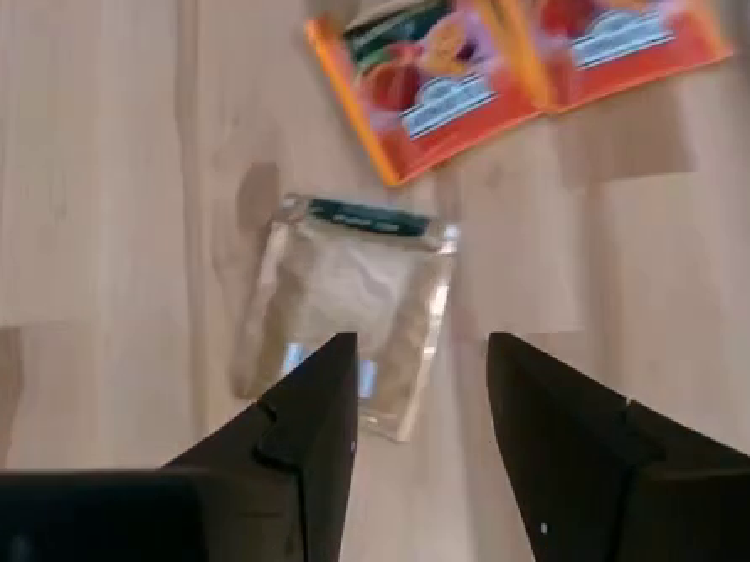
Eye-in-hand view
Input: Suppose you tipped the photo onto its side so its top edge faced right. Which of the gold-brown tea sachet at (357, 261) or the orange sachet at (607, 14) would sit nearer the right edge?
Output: the orange sachet
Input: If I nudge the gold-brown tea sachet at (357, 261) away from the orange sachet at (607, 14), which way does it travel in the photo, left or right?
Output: left
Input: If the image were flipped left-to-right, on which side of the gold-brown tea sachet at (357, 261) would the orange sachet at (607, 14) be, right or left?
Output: left
